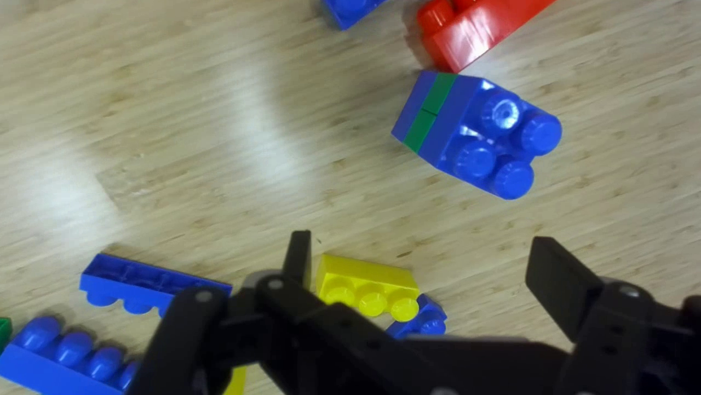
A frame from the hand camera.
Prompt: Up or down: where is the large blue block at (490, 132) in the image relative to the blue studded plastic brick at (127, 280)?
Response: up

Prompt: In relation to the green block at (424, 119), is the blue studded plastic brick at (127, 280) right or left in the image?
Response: left

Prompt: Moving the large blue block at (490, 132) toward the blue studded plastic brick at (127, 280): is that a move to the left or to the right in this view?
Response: left

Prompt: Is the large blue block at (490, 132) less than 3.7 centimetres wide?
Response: no

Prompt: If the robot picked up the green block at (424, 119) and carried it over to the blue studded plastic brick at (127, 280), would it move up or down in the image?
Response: down

